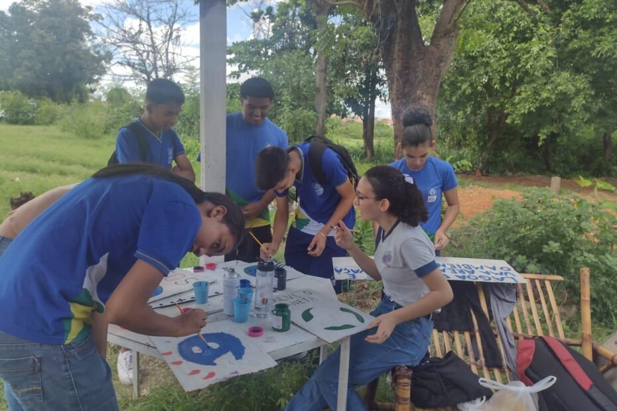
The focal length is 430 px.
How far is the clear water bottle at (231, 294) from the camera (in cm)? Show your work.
Edge pixels: (232, 268), (228, 316)
Real size ≈ 21.3 cm
Size in pixels = √((232 − 228)² + (316 − 268)²) = 48 px
Depth = focal length × real size ÷ size in pixels = 430 × 21.3 ÷ 48 = 190.8 cm
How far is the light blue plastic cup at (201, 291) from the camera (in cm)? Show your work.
Edge pixels: (200, 280), (200, 305)
Real size ≈ 11.1 cm
Size in pixels = 305 − 280 = 25 px
Depth = focal length × real size ÷ size in pixels = 430 × 11.1 ÷ 25 = 190.9 cm
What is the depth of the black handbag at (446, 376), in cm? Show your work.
Edge pixels: (410, 392), (492, 392)
Real size ≈ 34.7 cm
Size in pixels = 492 − 410 = 82 px
Depth = focal length × real size ÷ size in pixels = 430 × 34.7 ÷ 82 = 182.0 cm
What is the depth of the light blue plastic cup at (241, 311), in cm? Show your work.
Edge pixels: (242, 296), (240, 323)
Real size ≈ 11.0 cm
Size in pixels = √((242 − 240)² + (323 − 296)²) = 27 px
Depth = focal length × real size ÷ size in pixels = 430 × 11.0 ÷ 27 = 175.2 cm
